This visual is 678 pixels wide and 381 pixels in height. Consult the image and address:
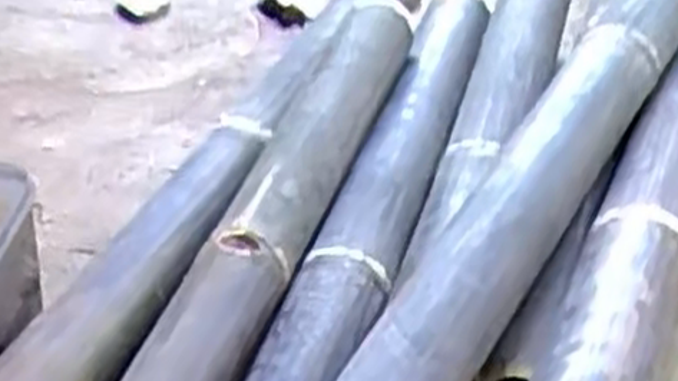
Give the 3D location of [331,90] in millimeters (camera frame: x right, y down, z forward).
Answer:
(-5, -73, 820)

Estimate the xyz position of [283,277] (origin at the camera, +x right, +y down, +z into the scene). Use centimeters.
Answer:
(-3.7, 5.7, 72.5)

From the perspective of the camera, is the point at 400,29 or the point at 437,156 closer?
the point at 437,156

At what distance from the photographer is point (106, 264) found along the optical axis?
0.739 m

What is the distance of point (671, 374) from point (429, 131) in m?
0.283

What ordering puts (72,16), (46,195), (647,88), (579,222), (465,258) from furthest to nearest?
(72,16) → (46,195) → (647,88) → (579,222) → (465,258)

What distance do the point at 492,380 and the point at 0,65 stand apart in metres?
0.593

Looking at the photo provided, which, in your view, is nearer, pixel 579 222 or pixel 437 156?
pixel 579 222

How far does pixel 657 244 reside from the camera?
65.0 centimetres

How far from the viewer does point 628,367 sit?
56.6 centimetres

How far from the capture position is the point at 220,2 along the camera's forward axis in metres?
1.086

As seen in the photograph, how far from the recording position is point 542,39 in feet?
3.078

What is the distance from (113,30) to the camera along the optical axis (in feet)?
3.546

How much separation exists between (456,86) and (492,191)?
251 mm

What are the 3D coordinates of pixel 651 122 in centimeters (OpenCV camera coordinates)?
(21.5, -4.7, 77.3)

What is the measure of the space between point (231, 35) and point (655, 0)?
0.411 meters

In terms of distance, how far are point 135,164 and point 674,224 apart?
1.442 ft

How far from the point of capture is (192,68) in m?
1.042

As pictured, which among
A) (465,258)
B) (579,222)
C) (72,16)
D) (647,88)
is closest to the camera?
(465,258)

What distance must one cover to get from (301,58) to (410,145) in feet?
0.469

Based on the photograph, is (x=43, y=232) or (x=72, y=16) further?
(x=72, y=16)

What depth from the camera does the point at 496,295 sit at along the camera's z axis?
618 mm

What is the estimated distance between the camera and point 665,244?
654 millimetres
